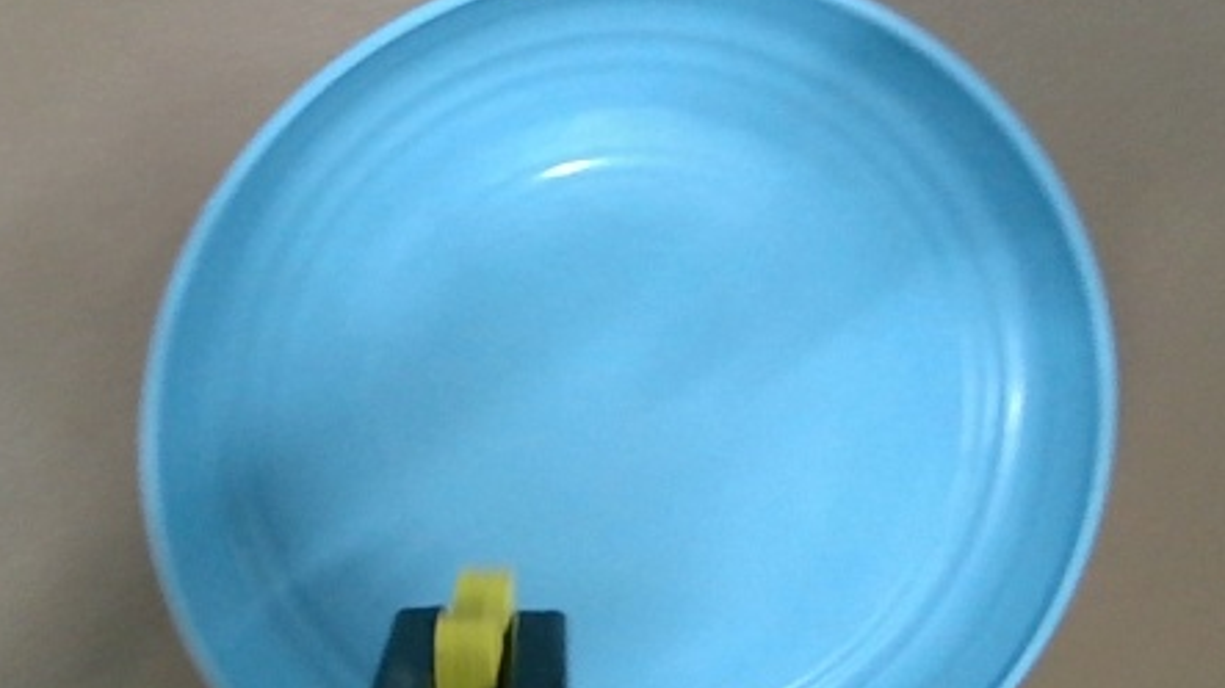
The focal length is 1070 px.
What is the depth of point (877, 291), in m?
0.235
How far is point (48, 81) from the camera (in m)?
0.216
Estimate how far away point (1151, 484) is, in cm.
25.7
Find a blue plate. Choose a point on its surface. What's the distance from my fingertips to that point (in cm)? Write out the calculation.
Where the fingertips would meet: pixel (480, 664), depth ≈ 16.4 cm
Blue plate: pixel (645, 283), depth ≈ 23.2 cm
Forward = object depth − fingertip depth = 23.2 − 16.4 = 6.8 cm
Right of the fingertips ≈ 3.1 cm
Down from the fingertips ≈ -5.8 cm
Straight-line distance = √(forward² + right² + down²) = √(6.8² + 3.1² + (-5.8)²) = 9.5 cm
